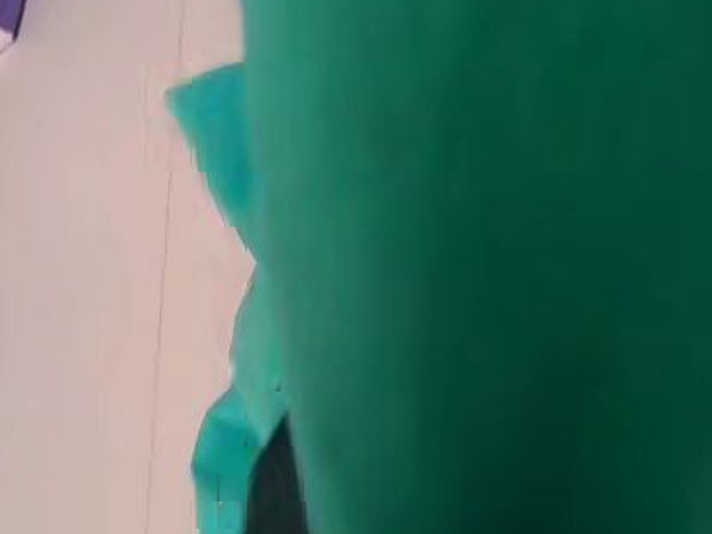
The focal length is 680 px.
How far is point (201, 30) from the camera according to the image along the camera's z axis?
29.5 cm

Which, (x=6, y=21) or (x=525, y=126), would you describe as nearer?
(x=525, y=126)

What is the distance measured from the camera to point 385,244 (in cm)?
7.7

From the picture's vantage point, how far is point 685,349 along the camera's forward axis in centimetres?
7.1

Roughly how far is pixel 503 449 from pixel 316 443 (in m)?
0.018

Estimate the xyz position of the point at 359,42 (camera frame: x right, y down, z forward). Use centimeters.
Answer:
(0.0, -3.0, 9.0)

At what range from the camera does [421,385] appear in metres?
0.065

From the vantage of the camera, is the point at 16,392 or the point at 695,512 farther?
the point at 16,392

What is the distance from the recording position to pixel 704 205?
71 millimetres

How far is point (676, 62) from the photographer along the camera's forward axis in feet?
0.229

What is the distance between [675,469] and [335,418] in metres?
0.034

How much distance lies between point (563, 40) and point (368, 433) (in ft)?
0.153

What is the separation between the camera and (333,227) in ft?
0.270

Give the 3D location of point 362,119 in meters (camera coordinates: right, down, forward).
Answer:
(0.001, -0.019, 0.088)

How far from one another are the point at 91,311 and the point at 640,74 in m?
0.252

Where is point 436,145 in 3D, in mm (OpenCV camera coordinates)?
(9, -14, 79)

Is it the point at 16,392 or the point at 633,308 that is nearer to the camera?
the point at 633,308

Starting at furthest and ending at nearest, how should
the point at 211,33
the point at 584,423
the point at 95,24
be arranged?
the point at 95,24 > the point at 211,33 > the point at 584,423

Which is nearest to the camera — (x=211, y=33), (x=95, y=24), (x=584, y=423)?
(x=584, y=423)

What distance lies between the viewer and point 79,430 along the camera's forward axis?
25.4 cm

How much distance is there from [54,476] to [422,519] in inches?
9.27

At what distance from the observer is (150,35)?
32.5 centimetres
